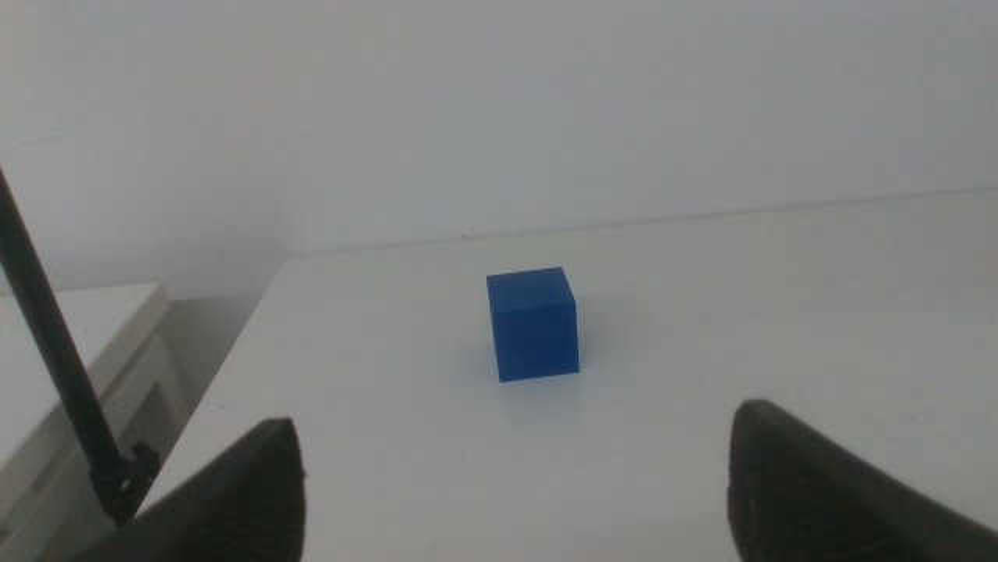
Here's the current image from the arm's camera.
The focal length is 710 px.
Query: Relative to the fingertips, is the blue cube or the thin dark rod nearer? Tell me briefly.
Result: That's the blue cube.
